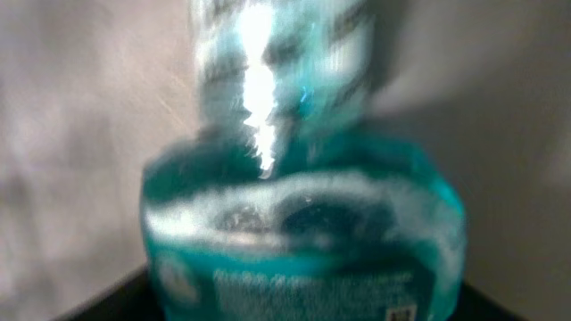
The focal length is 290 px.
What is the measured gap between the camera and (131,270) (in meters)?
0.133

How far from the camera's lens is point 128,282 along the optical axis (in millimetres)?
70

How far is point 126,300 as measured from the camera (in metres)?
0.065

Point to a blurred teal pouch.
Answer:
(303, 233)
